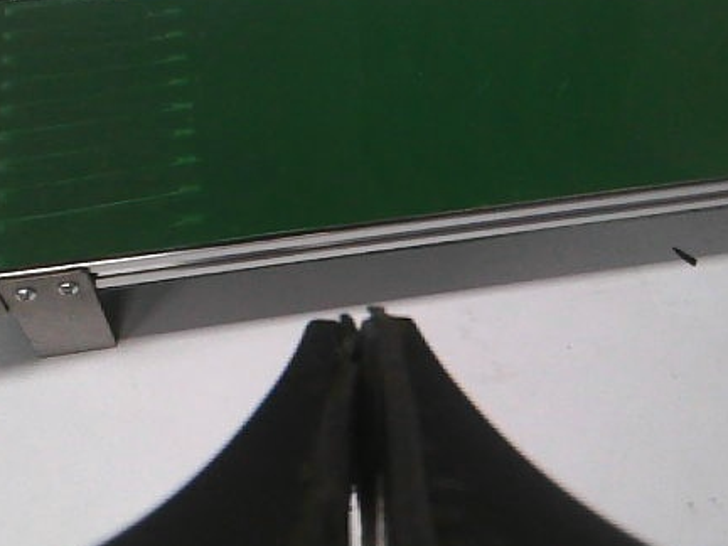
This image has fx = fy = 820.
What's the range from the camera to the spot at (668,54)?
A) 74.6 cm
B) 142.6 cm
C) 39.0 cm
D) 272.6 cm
C
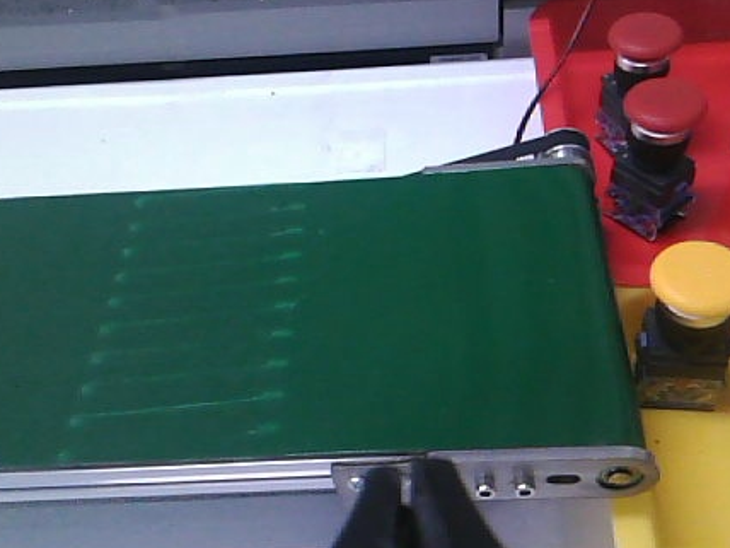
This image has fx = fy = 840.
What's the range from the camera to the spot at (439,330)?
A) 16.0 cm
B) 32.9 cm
B
